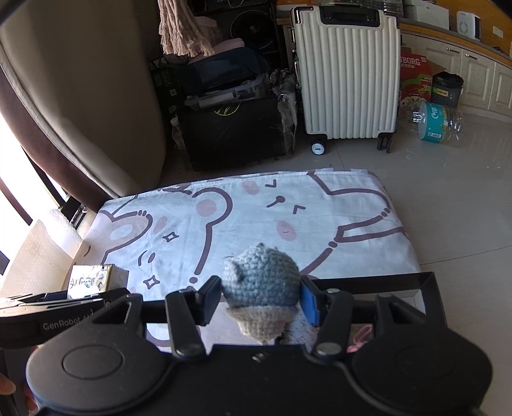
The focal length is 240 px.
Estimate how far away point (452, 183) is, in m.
0.636
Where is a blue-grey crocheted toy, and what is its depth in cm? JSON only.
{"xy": [260, 279], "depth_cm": 11.8}
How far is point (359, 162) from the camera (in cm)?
77.5
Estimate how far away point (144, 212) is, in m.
0.508
